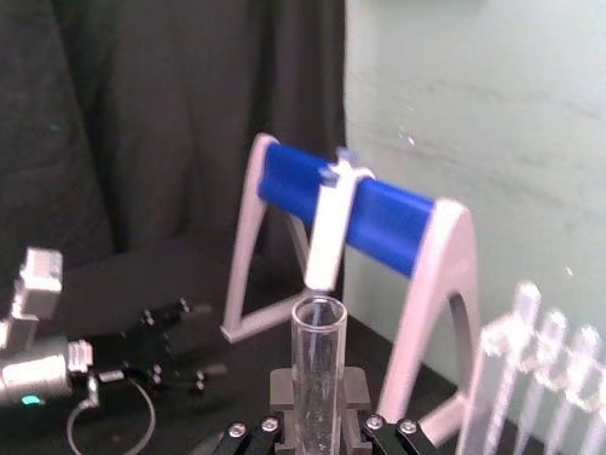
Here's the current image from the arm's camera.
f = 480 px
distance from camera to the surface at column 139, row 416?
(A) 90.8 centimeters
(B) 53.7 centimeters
(B) 53.7 centimeters
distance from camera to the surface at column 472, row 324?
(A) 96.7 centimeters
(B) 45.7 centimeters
(B) 45.7 centimeters
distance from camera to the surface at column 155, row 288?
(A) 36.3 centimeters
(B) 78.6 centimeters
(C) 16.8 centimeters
(B) 78.6 centimeters
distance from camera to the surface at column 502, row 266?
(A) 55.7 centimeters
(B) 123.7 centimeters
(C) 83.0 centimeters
(C) 83.0 centimeters
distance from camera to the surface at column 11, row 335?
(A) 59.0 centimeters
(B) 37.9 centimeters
(B) 37.9 centimeters
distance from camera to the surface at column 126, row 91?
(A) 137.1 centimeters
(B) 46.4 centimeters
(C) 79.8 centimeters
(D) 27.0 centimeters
(C) 79.8 centimeters
